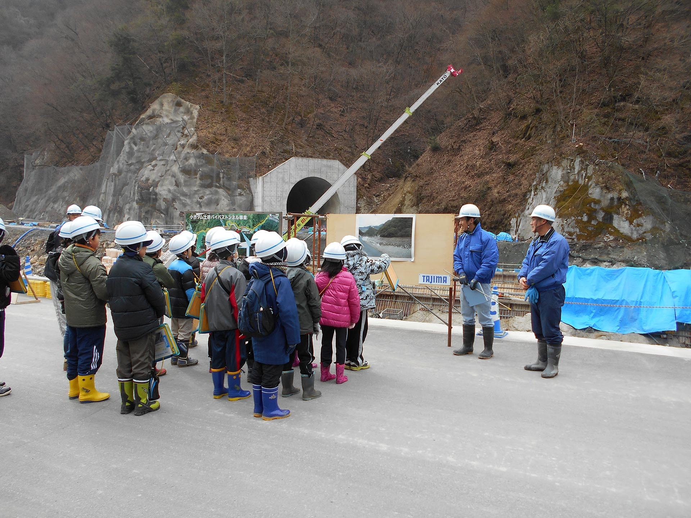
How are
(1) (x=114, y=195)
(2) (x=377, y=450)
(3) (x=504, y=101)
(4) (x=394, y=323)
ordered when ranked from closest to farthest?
(2) (x=377, y=450)
(4) (x=394, y=323)
(3) (x=504, y=101)
(1) (x=114, y=195)

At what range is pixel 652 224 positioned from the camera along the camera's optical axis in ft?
54.2

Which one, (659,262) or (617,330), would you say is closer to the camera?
(617,330)

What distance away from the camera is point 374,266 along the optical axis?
19.8 ft

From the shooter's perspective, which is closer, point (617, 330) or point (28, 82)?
point (617, 330)

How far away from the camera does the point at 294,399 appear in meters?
5.10

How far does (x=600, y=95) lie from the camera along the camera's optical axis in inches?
835

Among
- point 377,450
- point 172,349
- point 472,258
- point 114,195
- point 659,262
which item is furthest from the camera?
point 114,195

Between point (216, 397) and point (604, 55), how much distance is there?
79.1ft

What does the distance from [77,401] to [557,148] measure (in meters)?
20.8

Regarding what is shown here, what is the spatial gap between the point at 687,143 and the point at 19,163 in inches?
2213

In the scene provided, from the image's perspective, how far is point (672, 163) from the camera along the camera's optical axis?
61.7 ft

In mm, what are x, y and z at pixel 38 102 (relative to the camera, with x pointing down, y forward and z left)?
(-14934, 43344, 29268)

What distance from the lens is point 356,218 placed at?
11.6m

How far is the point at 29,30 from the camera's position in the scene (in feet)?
192

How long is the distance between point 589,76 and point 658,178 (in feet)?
21.6

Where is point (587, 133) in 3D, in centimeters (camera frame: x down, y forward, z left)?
(-556, 2017, -1073)

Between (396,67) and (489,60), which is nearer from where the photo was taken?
(489,60)

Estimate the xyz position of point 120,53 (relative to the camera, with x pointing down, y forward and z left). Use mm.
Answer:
(-16192, 35875, 17753)

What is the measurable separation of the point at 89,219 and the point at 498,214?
64.4 ft

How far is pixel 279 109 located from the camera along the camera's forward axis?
35.9 meters

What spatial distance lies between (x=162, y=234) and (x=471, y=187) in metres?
15.6

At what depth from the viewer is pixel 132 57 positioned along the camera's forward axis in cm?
3606
